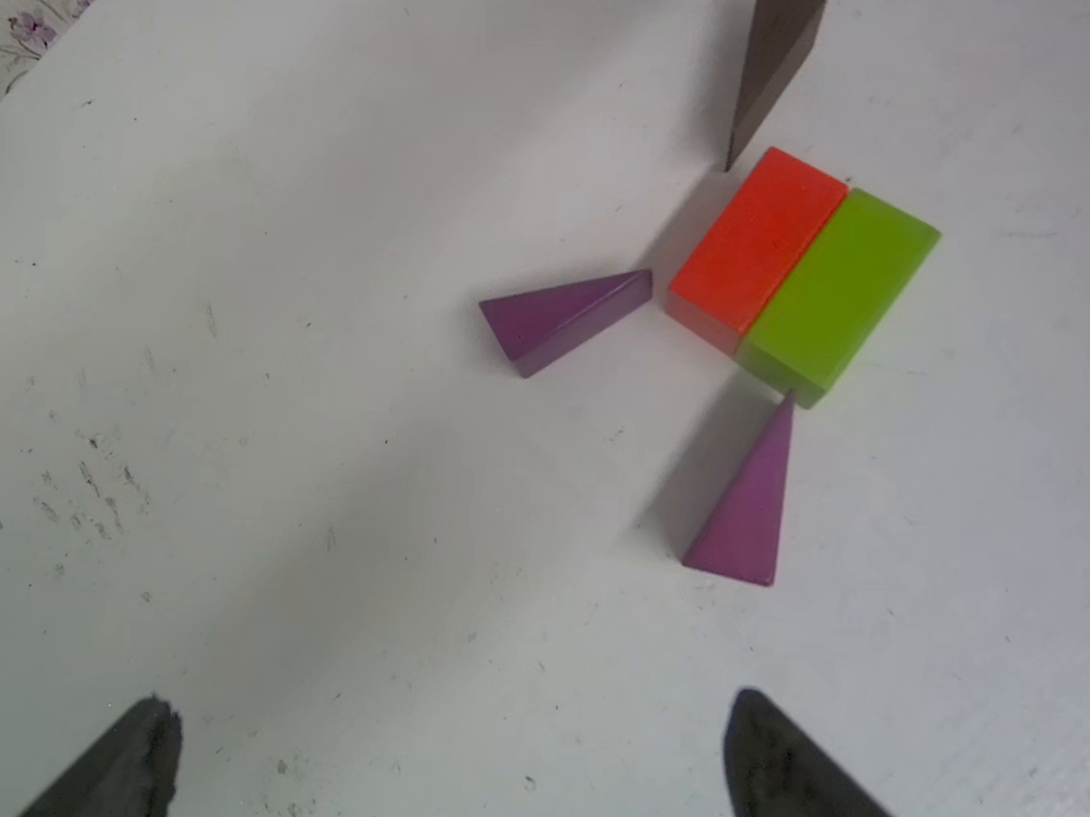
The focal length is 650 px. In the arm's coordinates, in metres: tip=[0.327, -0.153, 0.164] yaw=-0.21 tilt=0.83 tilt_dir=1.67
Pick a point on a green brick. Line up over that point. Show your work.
Green brick: at (872, 244)
Going straight down, the gripper lands at: (587, 640)
Gap right in the picture ≈ 0.102 m
Gap up in the picture ≈ 0.115 m
Picture right, in the arm's axes = (cos(yaw), sin(yaw)) = (cos(-0.21), sin(-0.21)) = (0.978, -0.208)
Picture up, in the arm's axes = (-sin(yaw), cos(yaw)) = (0.208, 0.978)
Move = gap right · picture right + gap up · picture up = 0.102 · (0.978, -0.208) + 0.115 · (0.208, 0.978) = (0.124, 0.091) m
New position = tip + move = (0.327, -0.153) + (0.124, 0.091) = (0.451, -0.062) m
Length of the move = √(0.124² + 0.091²) = 0.154 m
Lined up before moving (within 0.02 m)? 0.154 ≥ 0.02, so no
